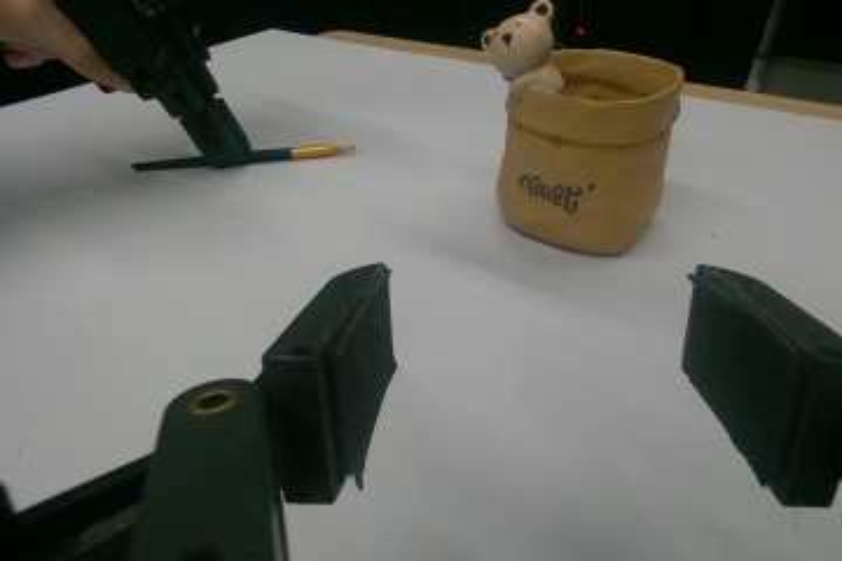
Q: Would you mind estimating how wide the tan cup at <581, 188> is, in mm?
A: Roughly 72 mm.
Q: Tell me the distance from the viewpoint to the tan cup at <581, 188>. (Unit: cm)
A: Roughly 22.5 cm.
